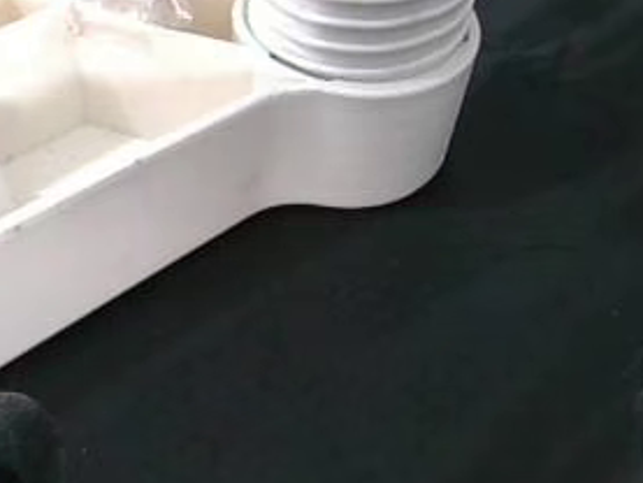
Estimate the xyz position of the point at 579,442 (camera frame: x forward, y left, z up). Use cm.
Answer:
(22.5, -6.2, -4.8)

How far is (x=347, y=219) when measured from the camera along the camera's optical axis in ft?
0.86

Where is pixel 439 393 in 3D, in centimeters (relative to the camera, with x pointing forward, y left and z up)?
(22.9, -2.9, -3.7)

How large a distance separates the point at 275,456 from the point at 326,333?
37 mm

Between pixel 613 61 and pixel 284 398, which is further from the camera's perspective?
pixel 613 61

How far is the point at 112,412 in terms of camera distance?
0.21m

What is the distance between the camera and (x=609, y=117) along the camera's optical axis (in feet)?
1.00

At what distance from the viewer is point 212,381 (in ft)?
0.74

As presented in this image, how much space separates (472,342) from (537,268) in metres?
0.03

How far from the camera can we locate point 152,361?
0.739 feet

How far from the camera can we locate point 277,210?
0.26m

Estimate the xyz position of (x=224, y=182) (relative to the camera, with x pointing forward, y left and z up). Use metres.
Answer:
(0.233, 0.024, 0.014)

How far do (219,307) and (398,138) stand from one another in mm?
62

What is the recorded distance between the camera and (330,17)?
21.6 cm

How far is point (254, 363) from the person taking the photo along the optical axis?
0.23 metres

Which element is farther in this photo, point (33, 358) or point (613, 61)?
point (613, 61)

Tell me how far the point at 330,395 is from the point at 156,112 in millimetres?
91

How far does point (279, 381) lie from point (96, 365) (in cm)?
4.4

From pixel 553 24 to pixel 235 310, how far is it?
0.17 metres

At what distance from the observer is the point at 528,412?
0.748ft
